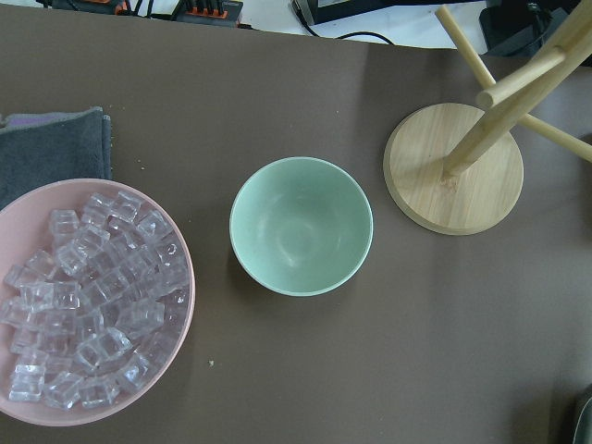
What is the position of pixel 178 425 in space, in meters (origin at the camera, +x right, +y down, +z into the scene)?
(-0.114, 0.197, 0.411)

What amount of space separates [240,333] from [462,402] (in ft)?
0.744

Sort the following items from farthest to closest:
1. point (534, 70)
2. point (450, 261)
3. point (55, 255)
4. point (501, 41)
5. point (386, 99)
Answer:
point (501, 41) > point (386, 99) > point (450, 261) > point (55, 255) > point (534, 70)

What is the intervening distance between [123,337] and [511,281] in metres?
0.384

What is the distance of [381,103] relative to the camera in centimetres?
49.2

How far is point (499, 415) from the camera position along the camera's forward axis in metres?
0.413

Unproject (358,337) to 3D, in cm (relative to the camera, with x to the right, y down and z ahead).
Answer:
(6.2, 11.7, 43.1)

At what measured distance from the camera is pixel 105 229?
1.297ft

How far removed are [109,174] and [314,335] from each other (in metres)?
0.280

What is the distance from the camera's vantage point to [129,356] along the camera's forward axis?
374 millimetres

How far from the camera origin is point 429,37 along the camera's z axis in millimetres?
629

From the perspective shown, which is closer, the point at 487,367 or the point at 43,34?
the point at 487,367

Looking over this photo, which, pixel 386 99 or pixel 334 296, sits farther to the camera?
pixel 386 99

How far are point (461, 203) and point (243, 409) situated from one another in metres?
0.304

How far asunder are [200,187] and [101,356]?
0.636 ft

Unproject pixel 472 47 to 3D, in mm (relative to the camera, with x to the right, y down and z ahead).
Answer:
(135, -134, 330)

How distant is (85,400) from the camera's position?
0.347m

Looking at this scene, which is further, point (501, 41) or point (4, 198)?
point (501, 41)

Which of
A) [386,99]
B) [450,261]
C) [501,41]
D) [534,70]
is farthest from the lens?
[501,41]

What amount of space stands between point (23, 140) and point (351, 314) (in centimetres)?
40.5

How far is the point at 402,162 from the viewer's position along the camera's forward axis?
462mm

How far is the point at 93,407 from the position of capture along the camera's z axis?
34.4 centimetres

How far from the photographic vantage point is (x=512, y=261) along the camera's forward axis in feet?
1.474
